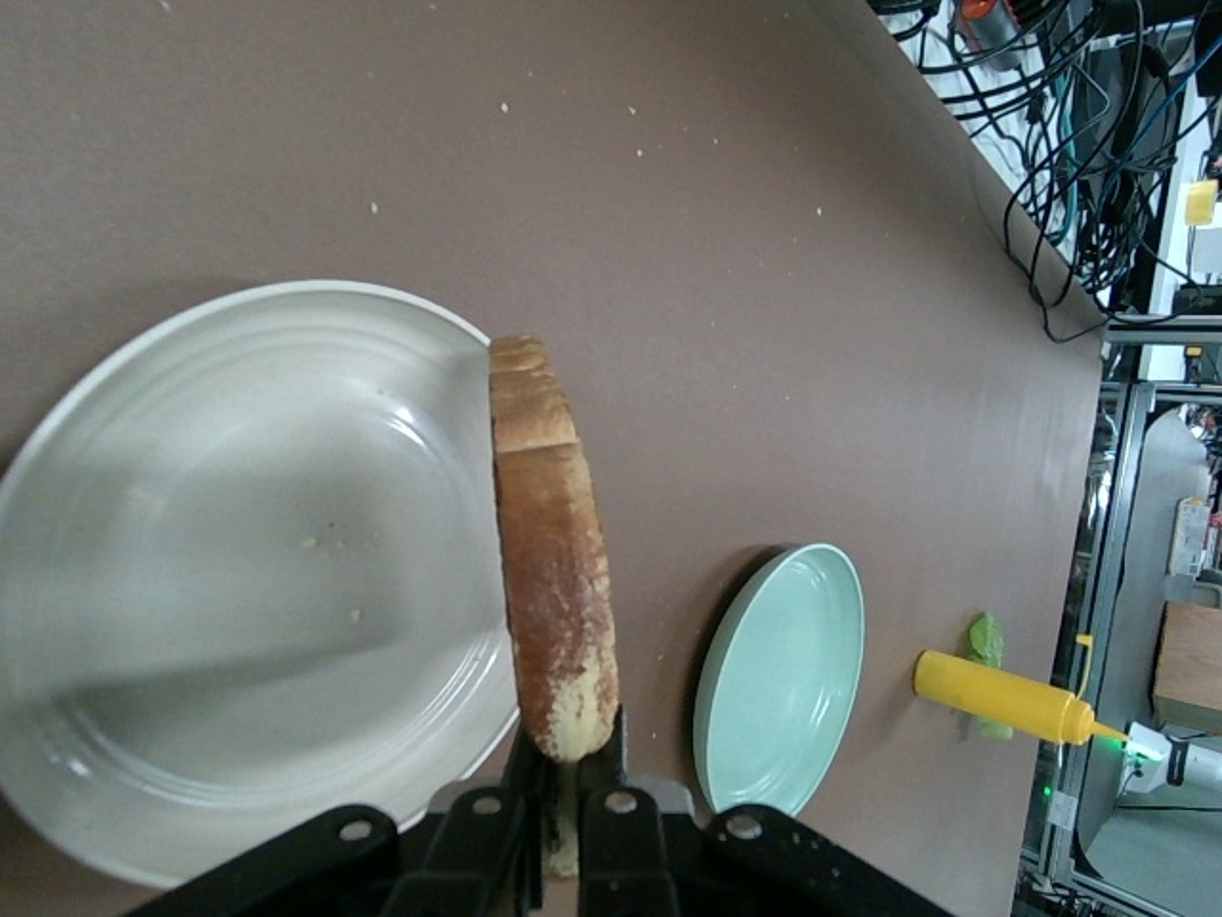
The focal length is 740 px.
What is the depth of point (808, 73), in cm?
45.9
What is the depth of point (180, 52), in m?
0.213
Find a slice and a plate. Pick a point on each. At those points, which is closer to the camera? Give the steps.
Slice: at (556, 572), depth ~ 12.8 cm
Plate: at (230, 572), depth ~ 23.4 cm
Comparison: 12.8 < 23.4
Answer: slice
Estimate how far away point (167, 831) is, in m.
0.226
